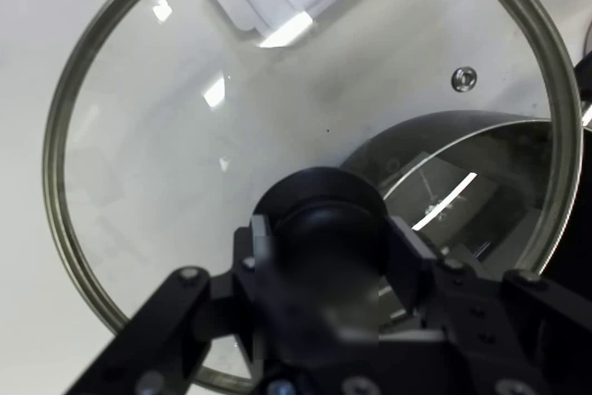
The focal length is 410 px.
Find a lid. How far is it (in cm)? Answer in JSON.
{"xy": [225, 92], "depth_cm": 32.2}
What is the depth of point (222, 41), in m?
0.31
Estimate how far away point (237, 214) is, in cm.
35.4
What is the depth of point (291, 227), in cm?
15.2
